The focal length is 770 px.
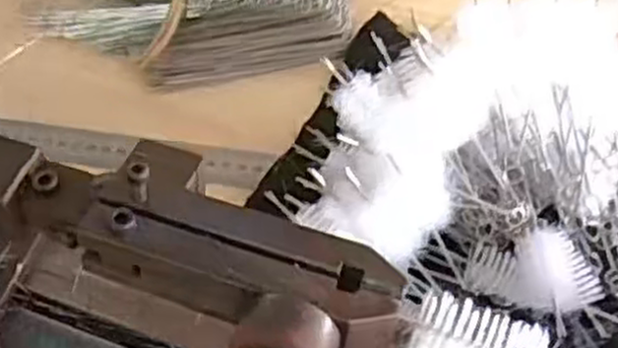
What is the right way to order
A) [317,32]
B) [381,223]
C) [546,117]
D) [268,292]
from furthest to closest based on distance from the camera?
1. [317,32]
2. [546,117]
3. [381,223]
4. [268,292]

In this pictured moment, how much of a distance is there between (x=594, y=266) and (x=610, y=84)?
10.5 centimetres

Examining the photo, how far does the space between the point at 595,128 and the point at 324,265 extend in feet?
0.83

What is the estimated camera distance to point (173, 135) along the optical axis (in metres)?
0.50

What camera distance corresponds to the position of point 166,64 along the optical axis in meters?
0.51

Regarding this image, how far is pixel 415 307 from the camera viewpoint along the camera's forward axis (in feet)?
1.34

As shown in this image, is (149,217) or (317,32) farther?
(317,32)

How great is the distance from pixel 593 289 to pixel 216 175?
0.22m

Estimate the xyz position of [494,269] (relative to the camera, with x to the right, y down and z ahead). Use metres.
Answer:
(0.099, 0.052, 0.434)

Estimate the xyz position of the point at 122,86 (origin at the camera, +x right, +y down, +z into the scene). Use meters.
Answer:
(-0.128, -0.060, 0.512)

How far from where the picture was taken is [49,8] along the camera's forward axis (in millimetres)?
537

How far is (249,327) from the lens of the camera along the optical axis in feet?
0.82

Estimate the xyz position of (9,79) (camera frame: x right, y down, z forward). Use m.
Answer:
(-0.206, -0.065, 0.504)

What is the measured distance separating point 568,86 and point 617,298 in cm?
11.8

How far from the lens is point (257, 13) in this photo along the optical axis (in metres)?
0.52

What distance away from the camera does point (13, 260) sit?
36.9cm

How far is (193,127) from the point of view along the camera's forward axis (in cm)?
50.1

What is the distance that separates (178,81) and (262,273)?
283 millimetres

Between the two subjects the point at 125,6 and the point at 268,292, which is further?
the point at 125,6

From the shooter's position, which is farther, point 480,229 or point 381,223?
point 480,229

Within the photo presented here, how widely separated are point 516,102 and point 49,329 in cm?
26.7

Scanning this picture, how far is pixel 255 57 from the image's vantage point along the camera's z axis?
1.724 feet

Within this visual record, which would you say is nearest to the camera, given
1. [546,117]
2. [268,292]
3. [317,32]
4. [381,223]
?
[268,292]
